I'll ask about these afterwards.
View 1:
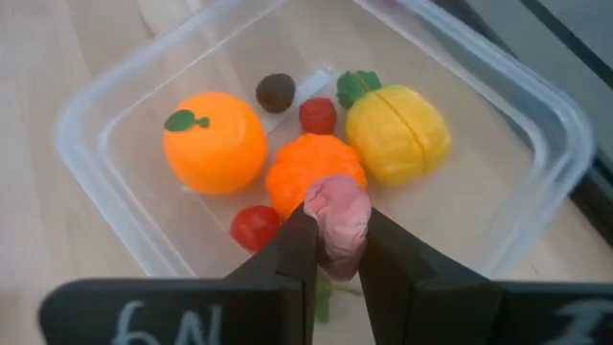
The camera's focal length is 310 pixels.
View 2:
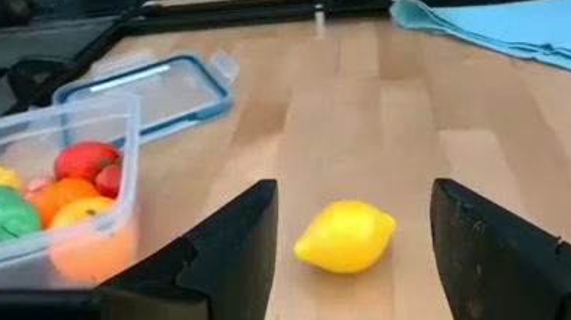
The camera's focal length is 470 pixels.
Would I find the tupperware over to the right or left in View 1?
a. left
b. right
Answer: b.
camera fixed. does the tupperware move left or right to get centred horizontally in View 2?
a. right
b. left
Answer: a.
